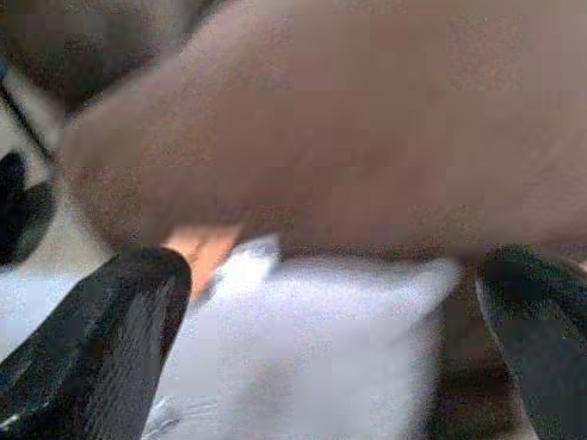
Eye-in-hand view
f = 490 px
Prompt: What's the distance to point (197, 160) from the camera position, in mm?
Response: 320 millimeters

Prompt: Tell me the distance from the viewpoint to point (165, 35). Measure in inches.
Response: 19.2 inches

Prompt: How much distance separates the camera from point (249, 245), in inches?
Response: 11.2 inches

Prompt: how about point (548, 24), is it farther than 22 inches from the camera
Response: No

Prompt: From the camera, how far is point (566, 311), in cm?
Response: 7.3 centimeters

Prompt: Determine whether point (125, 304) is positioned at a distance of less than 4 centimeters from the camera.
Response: No

